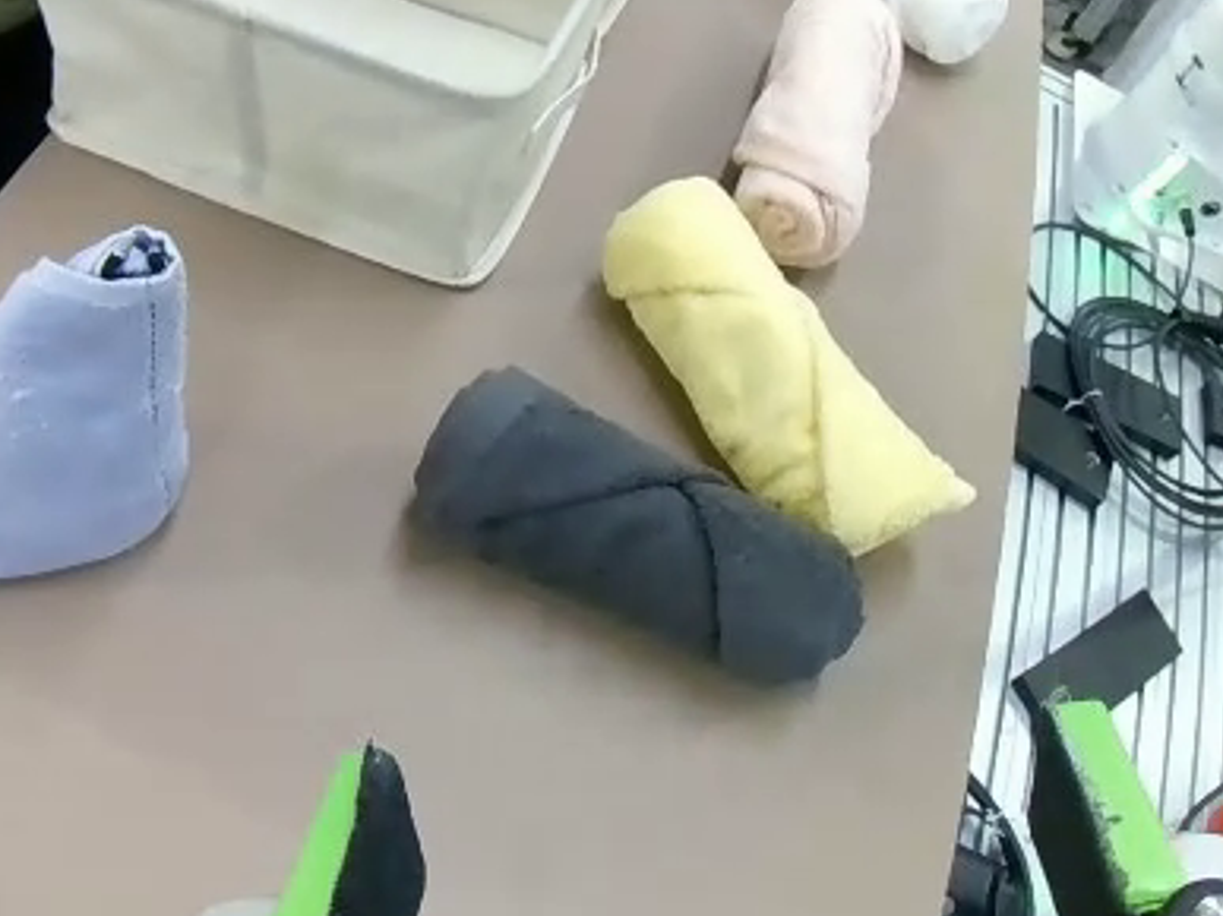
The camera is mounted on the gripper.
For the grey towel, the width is 7.2cm.
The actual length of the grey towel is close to 20.7cm.
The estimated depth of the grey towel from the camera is 48.3cm.
